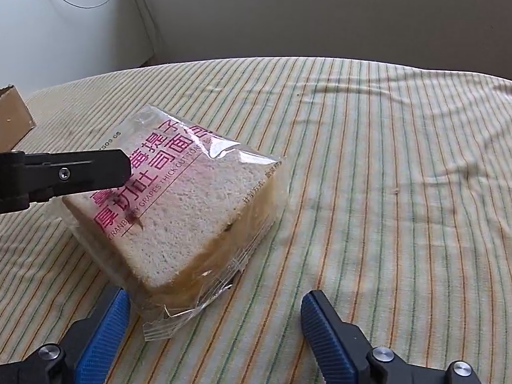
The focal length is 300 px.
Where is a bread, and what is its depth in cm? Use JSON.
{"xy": [177, 231], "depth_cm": 12.0}
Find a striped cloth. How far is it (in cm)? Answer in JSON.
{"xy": [442, 214], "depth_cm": 12.8}
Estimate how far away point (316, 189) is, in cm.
15.9
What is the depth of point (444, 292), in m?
0.102
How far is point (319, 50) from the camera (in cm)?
59.4
